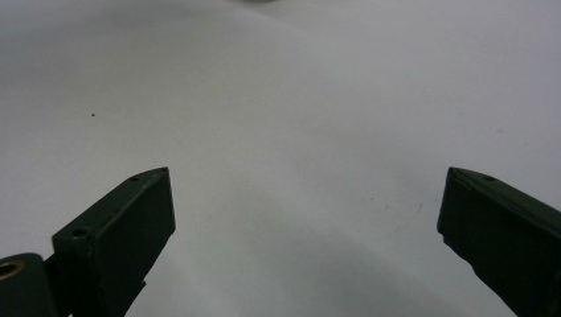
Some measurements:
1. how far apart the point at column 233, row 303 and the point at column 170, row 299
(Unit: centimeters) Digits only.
2.8
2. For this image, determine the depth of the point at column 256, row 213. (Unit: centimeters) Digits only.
14.6
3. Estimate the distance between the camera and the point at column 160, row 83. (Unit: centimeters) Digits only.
21.1
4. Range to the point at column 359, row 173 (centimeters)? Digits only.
15.9
